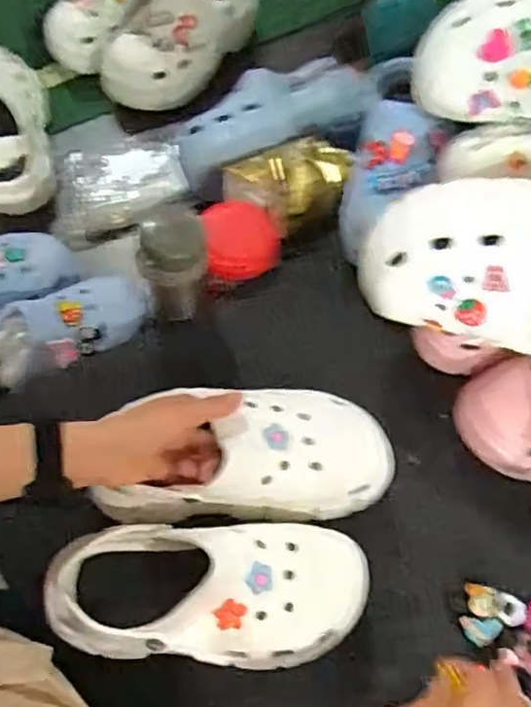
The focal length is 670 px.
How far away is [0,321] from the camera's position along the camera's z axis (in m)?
0.670

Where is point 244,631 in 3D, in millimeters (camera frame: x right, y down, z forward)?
(-16, 207, 490)

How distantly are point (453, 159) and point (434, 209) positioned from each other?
0.401 ft

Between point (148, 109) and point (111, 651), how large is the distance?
682 mm

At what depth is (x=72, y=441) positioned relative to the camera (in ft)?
1.544

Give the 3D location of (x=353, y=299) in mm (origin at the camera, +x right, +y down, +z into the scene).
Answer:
(91, -56, 705)

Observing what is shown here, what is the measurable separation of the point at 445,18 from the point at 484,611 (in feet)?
1.670

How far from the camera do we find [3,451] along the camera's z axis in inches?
18.06

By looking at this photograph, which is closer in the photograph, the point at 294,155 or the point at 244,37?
the point at 294,155

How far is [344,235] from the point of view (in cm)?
65.5

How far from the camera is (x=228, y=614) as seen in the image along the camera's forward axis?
0.487 metres

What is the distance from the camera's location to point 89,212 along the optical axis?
83.3cm

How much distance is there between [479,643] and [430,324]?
26.8cm

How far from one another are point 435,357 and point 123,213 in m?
0.428

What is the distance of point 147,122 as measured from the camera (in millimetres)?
905

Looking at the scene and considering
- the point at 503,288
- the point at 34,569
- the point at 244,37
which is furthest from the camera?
the point at 244,37

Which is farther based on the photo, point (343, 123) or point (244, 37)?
point (244, 37)

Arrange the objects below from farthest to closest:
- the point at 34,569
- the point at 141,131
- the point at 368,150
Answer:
the point at 141,131, the point at 368,150, the point at 34,569

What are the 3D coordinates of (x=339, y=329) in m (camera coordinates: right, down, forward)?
(0.077, -0.025, 0.708)

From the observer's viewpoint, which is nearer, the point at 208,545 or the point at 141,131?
the point at 208,545

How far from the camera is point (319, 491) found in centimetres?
55.0

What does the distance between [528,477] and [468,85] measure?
0.356 meters

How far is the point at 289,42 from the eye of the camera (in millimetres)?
999
